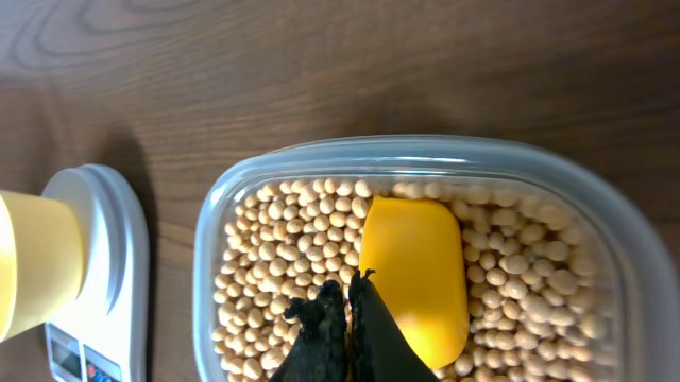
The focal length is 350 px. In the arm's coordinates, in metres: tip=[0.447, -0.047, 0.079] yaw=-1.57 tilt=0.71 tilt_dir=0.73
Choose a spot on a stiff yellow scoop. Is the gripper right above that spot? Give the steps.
Stiff yellow scoop: pixel (411, 249)
Going straight down, the gripper lands at: (426, 272)
Gap right in the picture ≈ 0.014 m (as if seen from straight overhead; perspective puts the point's pixel left of the landing spot)
Gap up in the picture ≈ 0.017 m
Picture right, in the arm's axes = (cos(yaw), sin(yaw)) = (cos(-1.57), sin(-1.57)) = (0.001, -1.000)
Picture up, in the arm's axes = (-sin(yaw), cos(yaw)) = (1.000, 0.001)
Move = gap right × picture right + gap up × picture up = 0.014 × (0.001, -1.000) + 0.017 × (1.000, 0.001) = (0.017, -0.014) m
Goal = tip + move = (0.447, -0.047) + (0.017, -0.014) = (0.464, -0.061) m
Length of the move = √(0.017² + (-0.014)²) = 0.022 m
Lined up (within 0.02 m)? 0.022 ≥ 0.02, so no
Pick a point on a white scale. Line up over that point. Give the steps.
White scale: pixel (96, 330)
Going straight down, the gripper lands at: (426, 272)
Gap right in the picture ≈ -0.286 m
Gap up in the picture ≈ -0.074 m
Picture right, in the arm's axes = (cos(yaw), sin(yaw)) = (cos(-1.57), sin(-1.57)) = (0.001, -1.000)
Picture up, in the arm's axes = (-sin(yaw), cos(yaw)) = (1.000, 0.001)
Move = gap right × picture right + gap up × picture up = -0.286 × (0.001, -1.000) + (-0.074) × (1.000, 0.001) = (-0.074, 0.286) m
Goal = tip + move = (0.447, -0.047) + (-0.074, 0.286) = (0.373, 0.239) m
Length of the move = √((-0.074)² + 0.286²) = 0.295 m
Lined up before moving (within 0.02 m)? 0.295 ≥ 0.02, so no
